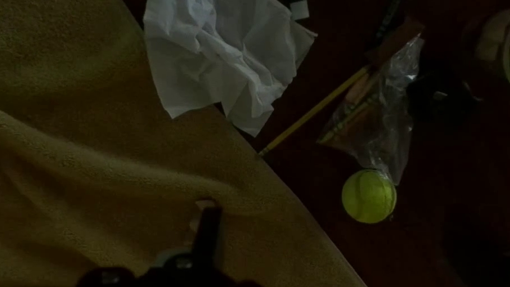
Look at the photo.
### I'm wondering whether the tennis ball @ 369,196 is less wide than 10 cm. True or false?
True

### What's the distance from my viewpoint to the plastic bag @ 393,113? A rough figure will do.
43 cm

### Which object lies further away from the lens, the tennis ball @ 369,196 or the table @ 492,174?
The table

